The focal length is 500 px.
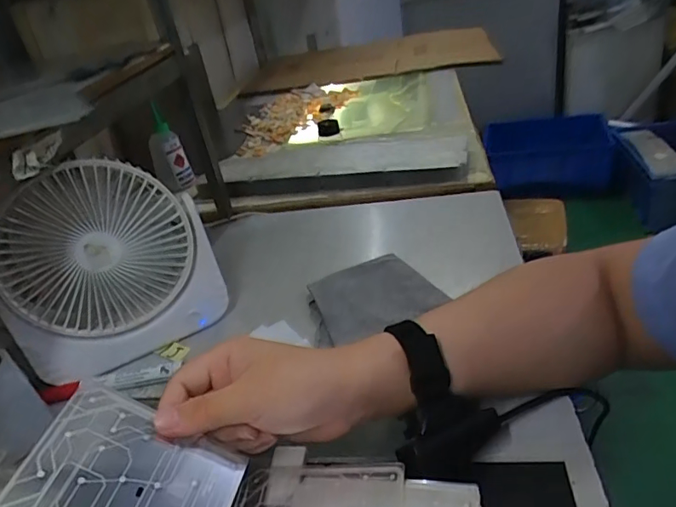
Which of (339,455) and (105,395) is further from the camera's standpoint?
(339,455)

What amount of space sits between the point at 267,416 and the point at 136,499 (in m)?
0.083

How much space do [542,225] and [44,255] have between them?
1.235 meters

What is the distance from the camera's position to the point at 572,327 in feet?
1.227

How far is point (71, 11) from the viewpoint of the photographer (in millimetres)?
752

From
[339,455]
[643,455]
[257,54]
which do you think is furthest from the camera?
[257,54]

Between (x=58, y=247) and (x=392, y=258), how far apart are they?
13.27 inches

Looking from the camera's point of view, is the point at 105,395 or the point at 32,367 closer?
the point at 105,395

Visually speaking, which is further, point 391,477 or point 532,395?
point 532,395

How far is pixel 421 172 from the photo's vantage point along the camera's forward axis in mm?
745

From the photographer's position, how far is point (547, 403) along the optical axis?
379 millimetres

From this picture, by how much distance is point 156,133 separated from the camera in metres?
0.848

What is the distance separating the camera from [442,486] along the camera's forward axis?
0.313m

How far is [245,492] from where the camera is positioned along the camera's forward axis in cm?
33.8

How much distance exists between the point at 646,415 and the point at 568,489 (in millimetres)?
900

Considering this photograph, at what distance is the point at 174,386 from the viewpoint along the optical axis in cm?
32.1

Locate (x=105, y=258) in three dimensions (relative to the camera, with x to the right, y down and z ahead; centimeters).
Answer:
(-21.2, 0.4, 45.9)

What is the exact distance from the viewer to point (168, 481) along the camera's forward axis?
0.957ft

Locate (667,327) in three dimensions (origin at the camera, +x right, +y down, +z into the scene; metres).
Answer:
(0.213, 0.048, 0.326)

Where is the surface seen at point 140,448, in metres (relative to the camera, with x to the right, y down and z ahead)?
(-0.116, 0.115, 0.295)

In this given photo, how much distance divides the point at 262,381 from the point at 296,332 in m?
0.196

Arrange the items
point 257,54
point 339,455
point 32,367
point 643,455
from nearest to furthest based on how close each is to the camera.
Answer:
point 339,455, point 32,367, point 643,455, point 257,54

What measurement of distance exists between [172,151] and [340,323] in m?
0.534
